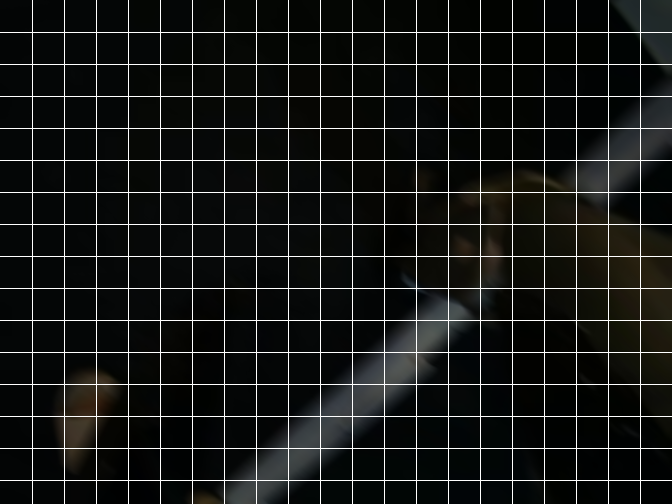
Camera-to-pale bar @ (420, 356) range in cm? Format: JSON {"answer_cm": 67.9}
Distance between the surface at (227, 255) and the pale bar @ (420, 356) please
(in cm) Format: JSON {"answer_cm": 33.6}
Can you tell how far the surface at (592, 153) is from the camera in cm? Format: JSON {"answer_cm": 64.0}
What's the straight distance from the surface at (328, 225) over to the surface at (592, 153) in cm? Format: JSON {"answer_cm": 41.1}
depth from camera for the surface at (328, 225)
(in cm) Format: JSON {"answer_cm": 61.9}
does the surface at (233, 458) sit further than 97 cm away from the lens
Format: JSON {"answer": false}
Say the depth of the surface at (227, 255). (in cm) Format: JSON {"answer_cm": 61.2}
